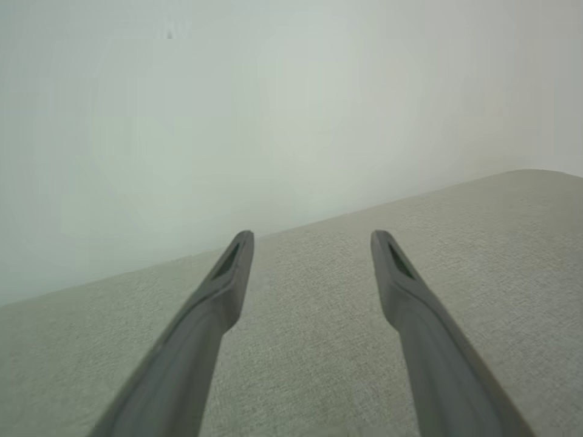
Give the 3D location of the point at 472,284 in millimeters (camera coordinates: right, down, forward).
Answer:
(157, 58, 250)

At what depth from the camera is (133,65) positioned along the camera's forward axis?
1.263ft

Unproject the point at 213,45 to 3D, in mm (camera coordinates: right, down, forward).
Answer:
(-108, -239, 404)

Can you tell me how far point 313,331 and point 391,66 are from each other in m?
0.464

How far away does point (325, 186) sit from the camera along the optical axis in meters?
0.538

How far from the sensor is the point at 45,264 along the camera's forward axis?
0.435 meters

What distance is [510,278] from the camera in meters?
0.253

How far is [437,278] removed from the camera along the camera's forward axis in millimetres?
261

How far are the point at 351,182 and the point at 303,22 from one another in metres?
0.274

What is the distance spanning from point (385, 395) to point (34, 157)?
0.480 metres

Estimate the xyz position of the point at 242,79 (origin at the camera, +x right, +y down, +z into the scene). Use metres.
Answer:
(-0.073, -0.205, 0.431)

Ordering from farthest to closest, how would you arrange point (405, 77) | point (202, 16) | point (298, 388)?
point (405, 77) → point (202, 16) → point (298, 388)

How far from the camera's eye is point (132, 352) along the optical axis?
21.2 cm

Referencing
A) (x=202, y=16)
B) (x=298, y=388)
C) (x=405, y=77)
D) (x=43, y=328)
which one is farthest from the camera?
(x=405, y=77)

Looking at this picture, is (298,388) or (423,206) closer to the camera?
(298,388)

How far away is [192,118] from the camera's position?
42.8 cm

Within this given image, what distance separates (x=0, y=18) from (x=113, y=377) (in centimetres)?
42.4

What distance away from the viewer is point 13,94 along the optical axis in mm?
357

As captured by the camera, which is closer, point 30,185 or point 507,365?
point 507,365

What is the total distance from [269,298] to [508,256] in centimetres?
24.3

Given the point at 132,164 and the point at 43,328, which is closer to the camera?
the point at 43,328

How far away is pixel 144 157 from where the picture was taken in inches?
16.84
